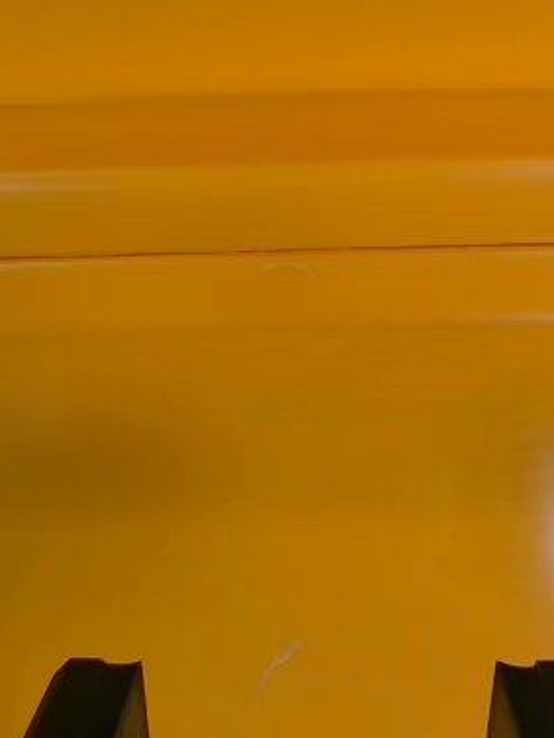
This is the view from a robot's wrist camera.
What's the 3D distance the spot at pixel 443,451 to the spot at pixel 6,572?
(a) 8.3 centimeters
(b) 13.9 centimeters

b

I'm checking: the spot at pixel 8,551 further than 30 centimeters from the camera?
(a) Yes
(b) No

b

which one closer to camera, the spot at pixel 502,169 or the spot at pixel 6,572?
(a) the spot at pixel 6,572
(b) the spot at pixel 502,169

b

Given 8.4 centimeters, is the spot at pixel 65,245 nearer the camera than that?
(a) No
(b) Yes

a

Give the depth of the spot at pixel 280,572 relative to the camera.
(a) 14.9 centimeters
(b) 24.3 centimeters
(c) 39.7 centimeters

b

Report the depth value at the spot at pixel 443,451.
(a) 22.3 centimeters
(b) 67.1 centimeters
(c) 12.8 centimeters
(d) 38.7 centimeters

a

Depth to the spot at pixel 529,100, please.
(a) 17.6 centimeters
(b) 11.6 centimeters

a

